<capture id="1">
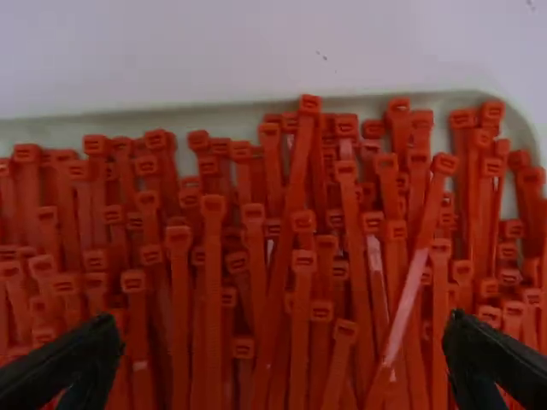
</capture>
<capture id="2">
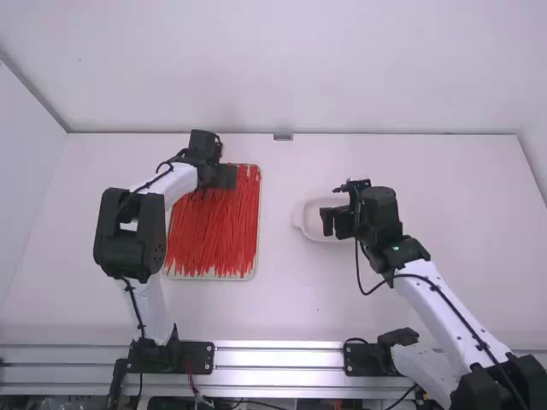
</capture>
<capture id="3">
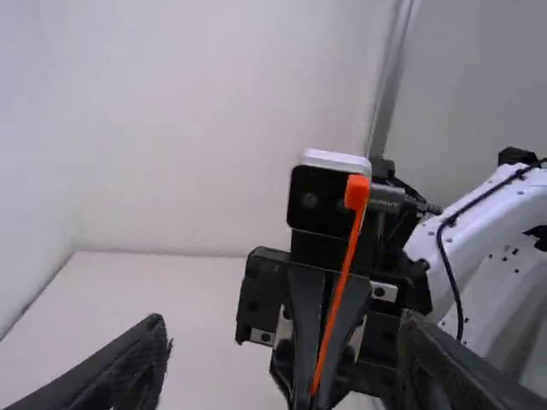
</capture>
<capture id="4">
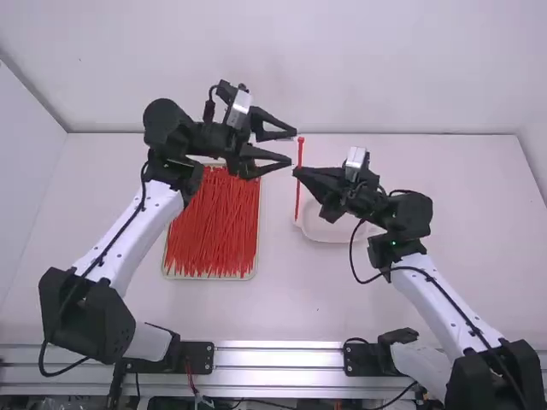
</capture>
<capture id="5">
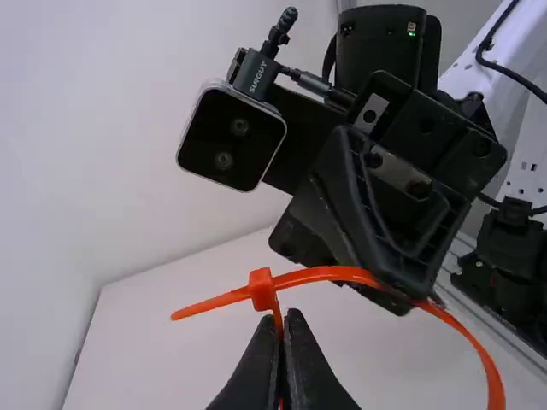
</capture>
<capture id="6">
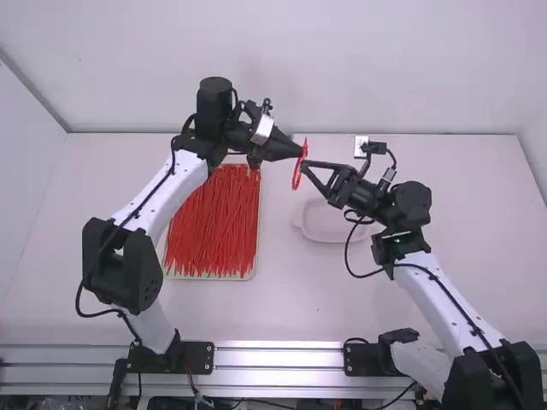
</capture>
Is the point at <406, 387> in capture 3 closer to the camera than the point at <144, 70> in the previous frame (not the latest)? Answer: Yep.
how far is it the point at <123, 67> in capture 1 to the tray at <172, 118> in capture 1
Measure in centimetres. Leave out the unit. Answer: 3.9
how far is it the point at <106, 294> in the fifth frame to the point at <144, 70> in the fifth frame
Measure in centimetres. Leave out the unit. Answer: 55.5
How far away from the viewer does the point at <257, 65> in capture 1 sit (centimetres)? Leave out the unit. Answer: 16.1
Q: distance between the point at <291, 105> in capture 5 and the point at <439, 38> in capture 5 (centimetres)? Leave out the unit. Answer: 14.3
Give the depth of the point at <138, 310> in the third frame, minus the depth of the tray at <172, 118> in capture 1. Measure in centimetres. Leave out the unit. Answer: 58.8
